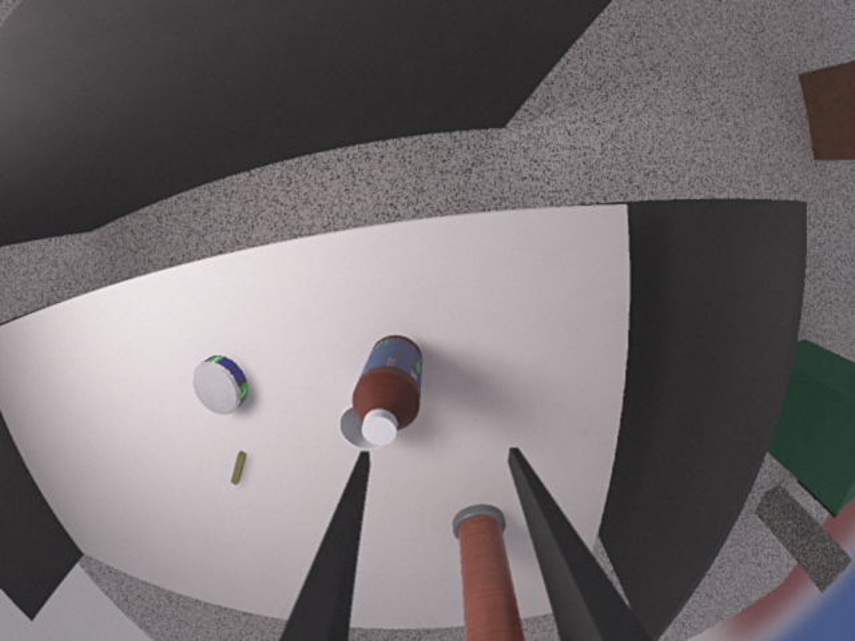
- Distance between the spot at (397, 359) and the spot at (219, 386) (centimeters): 27.3 cm
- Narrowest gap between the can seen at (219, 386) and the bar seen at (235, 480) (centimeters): 8.6 cm
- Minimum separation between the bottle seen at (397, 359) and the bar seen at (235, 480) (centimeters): 27.7 cm
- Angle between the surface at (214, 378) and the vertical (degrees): 90 degrees
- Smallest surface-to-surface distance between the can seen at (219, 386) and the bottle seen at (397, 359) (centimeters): 19.0 cm
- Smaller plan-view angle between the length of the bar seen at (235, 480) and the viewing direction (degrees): 26 degrees
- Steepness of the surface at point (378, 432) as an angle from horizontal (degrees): 0 degrees
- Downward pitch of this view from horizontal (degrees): 74 degrees
